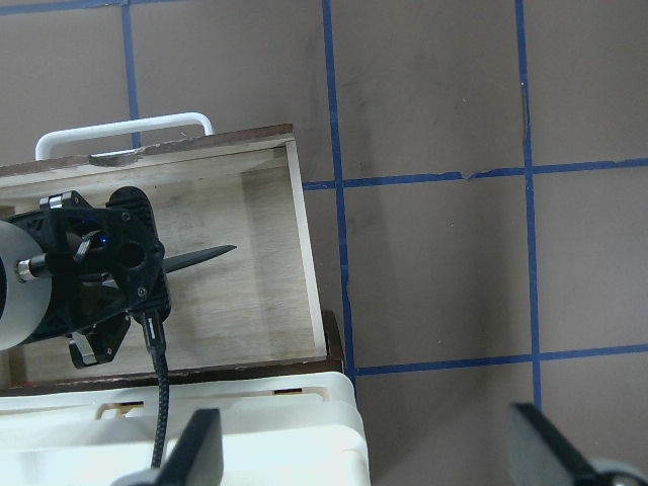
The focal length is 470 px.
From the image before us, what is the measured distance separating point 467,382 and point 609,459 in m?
0.218

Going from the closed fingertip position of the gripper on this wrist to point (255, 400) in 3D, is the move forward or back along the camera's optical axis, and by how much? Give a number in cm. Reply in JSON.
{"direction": "forward", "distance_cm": 17.7}

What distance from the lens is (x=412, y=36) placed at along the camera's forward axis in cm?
57.4

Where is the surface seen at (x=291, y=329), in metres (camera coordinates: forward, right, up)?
(0.460, -0.038, -0.088)

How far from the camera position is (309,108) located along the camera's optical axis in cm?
57.6

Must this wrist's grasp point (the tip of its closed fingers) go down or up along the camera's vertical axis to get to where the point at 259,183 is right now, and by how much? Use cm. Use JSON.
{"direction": "up", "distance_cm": 11.5}

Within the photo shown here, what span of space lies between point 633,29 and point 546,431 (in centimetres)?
64.2

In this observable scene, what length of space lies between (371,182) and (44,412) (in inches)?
16.01

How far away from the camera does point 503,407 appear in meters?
0.602

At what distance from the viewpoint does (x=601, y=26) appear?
0.580 meters

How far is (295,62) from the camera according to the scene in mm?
572

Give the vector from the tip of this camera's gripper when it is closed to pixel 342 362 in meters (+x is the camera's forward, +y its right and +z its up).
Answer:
(0.226, 0.000, -0.041)

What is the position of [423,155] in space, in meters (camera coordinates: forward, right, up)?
(0.583, 0.117, 0.105)

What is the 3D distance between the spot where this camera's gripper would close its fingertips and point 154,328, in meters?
0.201

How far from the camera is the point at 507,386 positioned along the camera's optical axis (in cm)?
60.1

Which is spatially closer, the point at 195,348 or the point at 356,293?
the point at 195,348

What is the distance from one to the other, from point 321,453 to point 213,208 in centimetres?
26.4

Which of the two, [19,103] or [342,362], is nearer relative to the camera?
[342,362]

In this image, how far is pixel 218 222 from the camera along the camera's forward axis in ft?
1.517

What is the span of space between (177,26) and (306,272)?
355 mm

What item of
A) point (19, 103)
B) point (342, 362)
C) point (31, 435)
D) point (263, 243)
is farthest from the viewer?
point (19, 103)

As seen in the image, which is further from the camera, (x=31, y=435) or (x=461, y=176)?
(x=461, y=176)

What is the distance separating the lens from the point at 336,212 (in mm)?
583

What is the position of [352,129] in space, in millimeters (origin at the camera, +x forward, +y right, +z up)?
(579, 28, 137)

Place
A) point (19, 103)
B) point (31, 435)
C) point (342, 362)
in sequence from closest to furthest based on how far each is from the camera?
point (31, 435), point (342, 362), point (19, 103)

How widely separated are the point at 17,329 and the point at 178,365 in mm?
231

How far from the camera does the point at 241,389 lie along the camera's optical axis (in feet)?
1.173
